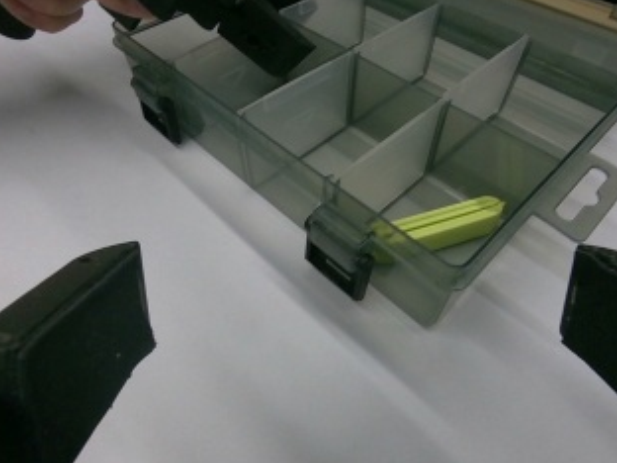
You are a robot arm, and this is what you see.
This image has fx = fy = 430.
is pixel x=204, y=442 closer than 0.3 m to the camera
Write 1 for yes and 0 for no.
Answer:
1
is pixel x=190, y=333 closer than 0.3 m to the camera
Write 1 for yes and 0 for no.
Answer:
1
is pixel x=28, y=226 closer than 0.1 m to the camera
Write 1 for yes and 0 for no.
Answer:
0
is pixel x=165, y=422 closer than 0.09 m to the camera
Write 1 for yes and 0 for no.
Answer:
0
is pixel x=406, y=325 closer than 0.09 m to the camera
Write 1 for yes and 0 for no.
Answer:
0
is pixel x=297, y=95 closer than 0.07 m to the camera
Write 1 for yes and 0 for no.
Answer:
0
